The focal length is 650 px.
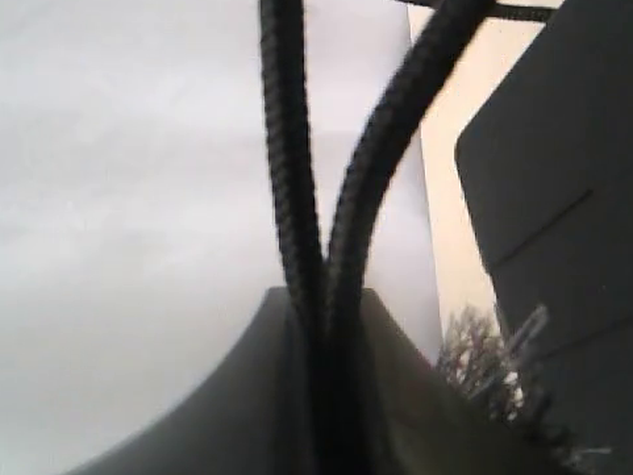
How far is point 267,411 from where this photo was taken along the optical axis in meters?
0.076

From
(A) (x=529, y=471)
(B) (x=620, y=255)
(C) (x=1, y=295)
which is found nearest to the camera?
(A) (x=529, y=471)

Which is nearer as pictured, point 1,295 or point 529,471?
point 529,471

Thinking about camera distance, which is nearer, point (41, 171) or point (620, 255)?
point (620, 255)

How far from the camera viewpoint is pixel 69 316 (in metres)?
0.451

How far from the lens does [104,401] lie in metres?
0.447

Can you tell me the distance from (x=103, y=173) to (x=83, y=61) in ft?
0.274

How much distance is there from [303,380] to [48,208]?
0.416 metres

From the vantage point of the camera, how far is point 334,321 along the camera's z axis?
10.0cm

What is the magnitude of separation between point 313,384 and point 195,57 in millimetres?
437

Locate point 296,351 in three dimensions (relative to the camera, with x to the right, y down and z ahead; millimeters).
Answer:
(-3, 16, 91)

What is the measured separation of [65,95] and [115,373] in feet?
0.650

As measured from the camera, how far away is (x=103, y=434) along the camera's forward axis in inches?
17.45

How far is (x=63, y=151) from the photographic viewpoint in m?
0.461

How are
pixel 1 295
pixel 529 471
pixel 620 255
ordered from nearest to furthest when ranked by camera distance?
pixel 529 471, pixel 620 255, pixel 1 295

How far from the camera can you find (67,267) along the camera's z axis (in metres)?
0.454

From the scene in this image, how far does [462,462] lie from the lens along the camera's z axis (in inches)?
2.53

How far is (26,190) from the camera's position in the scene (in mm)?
453

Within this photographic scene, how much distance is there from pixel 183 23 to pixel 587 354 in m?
0.387

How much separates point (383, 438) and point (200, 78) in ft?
1.472

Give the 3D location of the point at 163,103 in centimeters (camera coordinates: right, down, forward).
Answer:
(-11.3, -10.0, 47.8)

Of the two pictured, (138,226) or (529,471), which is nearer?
(529,471)

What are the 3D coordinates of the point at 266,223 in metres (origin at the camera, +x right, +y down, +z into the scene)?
(-0.037, -0.011, 0.485)
